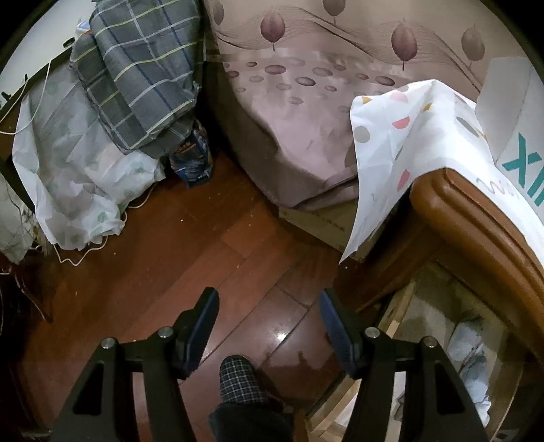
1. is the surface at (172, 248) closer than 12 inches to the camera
no
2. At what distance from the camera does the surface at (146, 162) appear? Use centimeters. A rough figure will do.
67
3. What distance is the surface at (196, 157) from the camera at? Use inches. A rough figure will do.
27
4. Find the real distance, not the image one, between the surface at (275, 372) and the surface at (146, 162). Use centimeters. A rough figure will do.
83
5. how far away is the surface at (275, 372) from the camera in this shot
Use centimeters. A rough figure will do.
45
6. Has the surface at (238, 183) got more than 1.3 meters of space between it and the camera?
no
